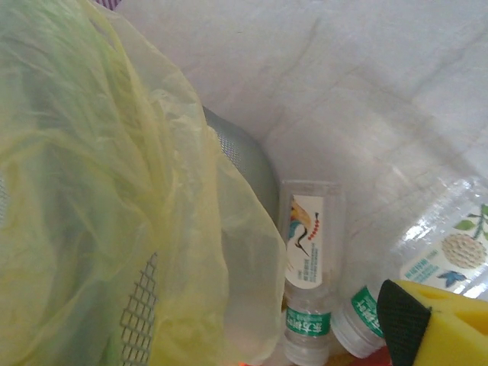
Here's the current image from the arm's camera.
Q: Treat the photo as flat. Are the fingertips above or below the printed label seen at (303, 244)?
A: below
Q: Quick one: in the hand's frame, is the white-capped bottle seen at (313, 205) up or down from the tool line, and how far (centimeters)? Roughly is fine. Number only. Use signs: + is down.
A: +5
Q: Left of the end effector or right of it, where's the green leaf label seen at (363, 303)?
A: right
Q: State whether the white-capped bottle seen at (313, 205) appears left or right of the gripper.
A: right
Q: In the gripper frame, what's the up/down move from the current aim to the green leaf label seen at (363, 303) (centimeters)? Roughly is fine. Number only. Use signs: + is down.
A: +12
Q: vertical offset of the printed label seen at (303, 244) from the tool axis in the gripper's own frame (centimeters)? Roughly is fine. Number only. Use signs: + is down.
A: +8
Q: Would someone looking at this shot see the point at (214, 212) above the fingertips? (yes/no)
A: yes
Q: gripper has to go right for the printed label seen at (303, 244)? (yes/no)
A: yes
